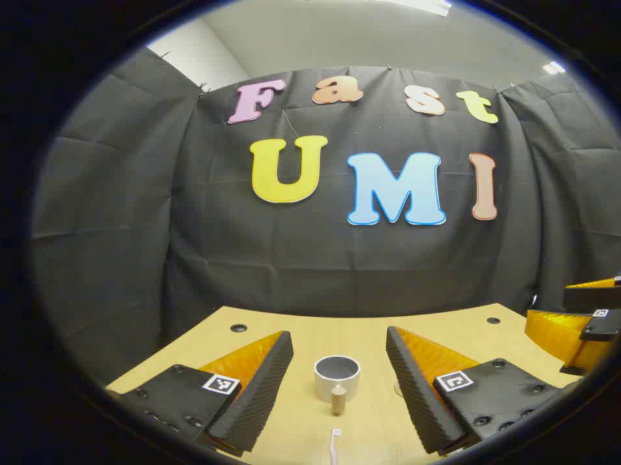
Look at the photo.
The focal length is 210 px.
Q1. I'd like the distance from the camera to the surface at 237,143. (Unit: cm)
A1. approximately 70.3 centimeters

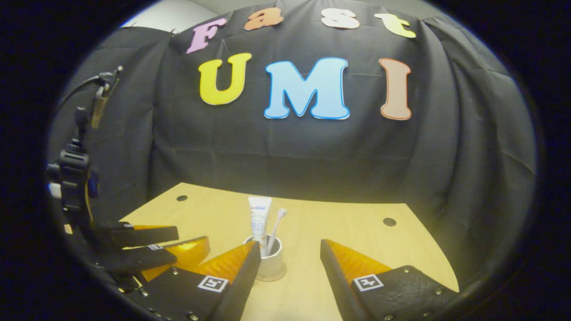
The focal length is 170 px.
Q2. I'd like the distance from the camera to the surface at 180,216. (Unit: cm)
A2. approximately 46.4 centimeters

